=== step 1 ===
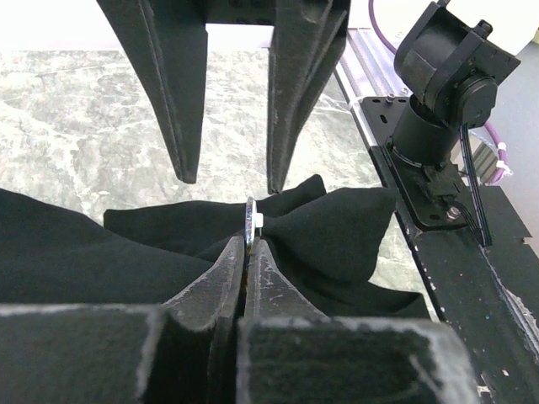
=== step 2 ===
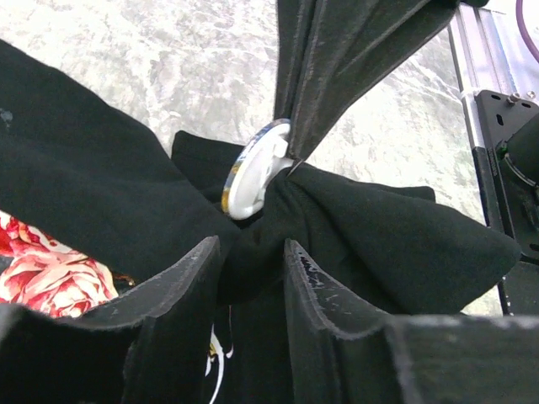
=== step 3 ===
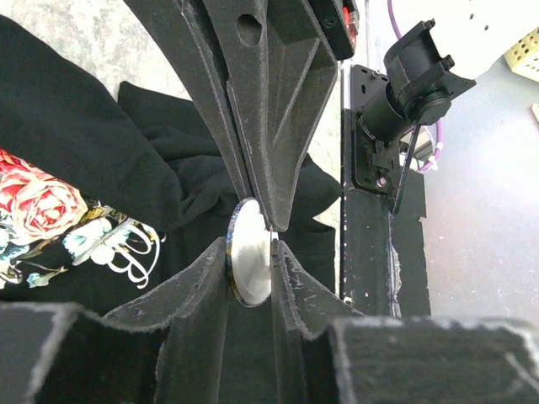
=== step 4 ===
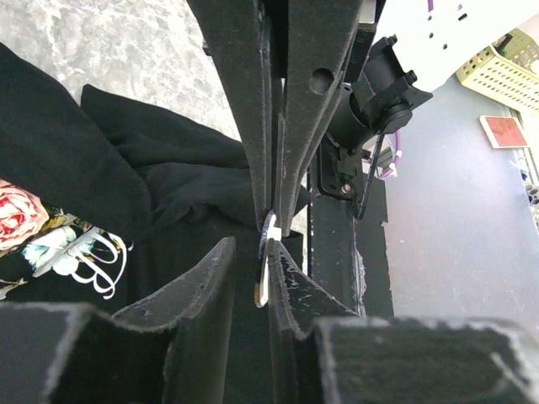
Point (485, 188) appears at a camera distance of 65.1 cm.
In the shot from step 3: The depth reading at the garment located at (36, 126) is 29.1 cm.
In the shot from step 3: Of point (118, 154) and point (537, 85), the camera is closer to point (118, 154).
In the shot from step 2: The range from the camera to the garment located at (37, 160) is 20.4 cm.
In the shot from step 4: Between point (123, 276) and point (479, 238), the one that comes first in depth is point (123, 276).
